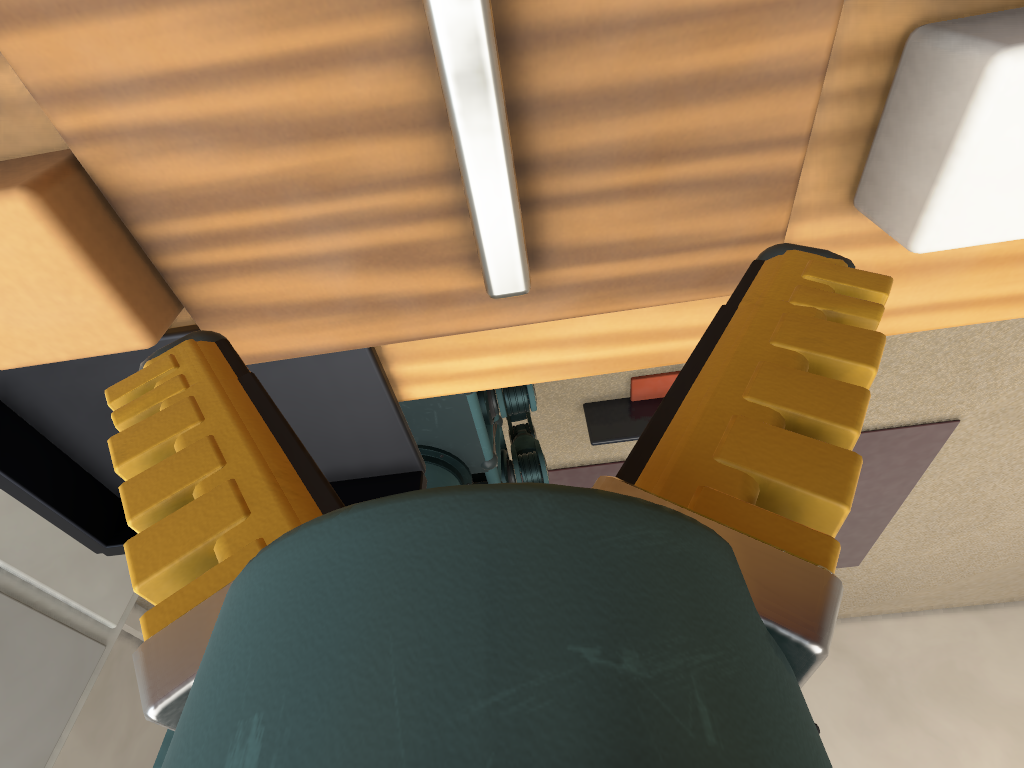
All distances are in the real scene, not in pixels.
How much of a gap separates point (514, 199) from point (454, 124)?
0.120ft

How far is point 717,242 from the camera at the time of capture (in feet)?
0.81

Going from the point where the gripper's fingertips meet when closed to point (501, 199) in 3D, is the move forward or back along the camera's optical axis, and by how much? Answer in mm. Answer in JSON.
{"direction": "forward", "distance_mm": 87}

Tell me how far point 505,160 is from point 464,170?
1.7cm

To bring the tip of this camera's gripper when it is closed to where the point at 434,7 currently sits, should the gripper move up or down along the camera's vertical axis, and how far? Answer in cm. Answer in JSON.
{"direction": "up", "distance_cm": 11.1}

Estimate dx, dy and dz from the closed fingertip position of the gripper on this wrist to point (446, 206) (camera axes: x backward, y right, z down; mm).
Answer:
(-110, -25, -71)

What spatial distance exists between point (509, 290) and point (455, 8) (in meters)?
0.11

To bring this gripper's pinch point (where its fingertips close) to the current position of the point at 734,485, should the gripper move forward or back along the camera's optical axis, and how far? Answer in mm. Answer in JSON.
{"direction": "back", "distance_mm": 55}

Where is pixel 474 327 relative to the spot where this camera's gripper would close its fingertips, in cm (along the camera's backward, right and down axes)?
(-15.8, -1.6, -2.2)

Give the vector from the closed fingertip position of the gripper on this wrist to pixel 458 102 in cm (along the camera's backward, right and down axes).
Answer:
(-6.2, -1.4, -9.1)

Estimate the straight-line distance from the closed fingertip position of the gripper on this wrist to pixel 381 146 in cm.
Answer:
13.7

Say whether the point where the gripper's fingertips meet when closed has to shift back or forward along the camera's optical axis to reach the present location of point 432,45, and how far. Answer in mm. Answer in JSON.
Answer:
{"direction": "forward", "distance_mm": 53}

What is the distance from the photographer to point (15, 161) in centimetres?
22.0

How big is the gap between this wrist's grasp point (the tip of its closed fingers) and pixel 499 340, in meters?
0.20

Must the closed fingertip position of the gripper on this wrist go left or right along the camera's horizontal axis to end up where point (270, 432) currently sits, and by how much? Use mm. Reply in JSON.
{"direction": "left", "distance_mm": 36}

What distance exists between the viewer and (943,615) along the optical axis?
2.69 metres

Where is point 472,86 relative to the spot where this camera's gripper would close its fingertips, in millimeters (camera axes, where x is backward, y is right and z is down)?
(-58, -9, -95)

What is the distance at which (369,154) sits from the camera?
0.21 meters

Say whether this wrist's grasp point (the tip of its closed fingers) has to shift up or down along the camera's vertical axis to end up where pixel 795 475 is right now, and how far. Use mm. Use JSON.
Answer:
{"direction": "down", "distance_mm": 21}

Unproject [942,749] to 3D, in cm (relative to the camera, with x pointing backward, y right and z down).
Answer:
(-230.0, 197.7, 167.8)
